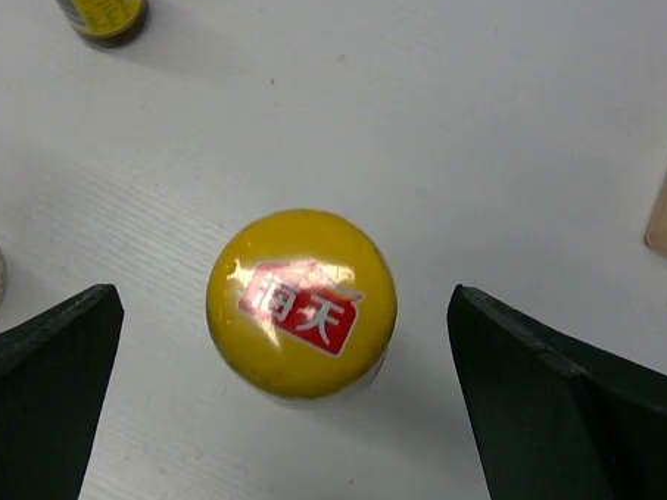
* **pixel (655,91) camera range (centimeters):** 31
* **viewer distance to pixel (541,86) (centimeters):** 31
* **estimated depth of pixel (34,53) (centimeters):** 30
* **closer: pixel (496,153) or pixel (532,372):** pixel (532,372)
